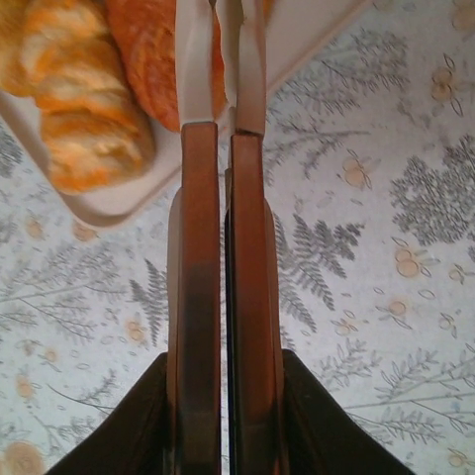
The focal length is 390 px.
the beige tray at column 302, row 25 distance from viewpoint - 21.5 centimetres
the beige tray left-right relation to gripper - right
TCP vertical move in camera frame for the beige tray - up
